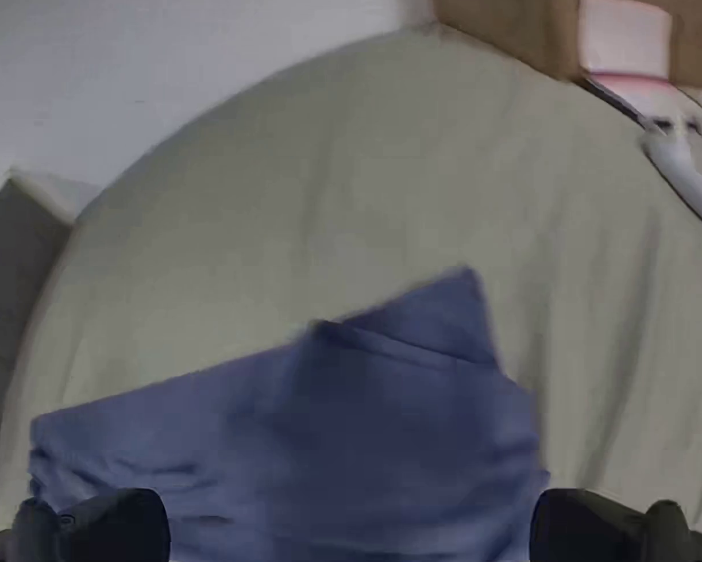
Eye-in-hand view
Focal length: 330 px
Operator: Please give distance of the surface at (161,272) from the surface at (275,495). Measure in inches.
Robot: 14.5 inches
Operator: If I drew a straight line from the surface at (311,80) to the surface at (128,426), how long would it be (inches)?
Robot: 29.8 inches
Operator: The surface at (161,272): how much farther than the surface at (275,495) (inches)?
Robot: 9.2 inches
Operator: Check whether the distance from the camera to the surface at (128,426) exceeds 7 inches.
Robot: yep
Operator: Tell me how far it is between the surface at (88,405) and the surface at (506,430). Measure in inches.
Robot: 19.8 inches
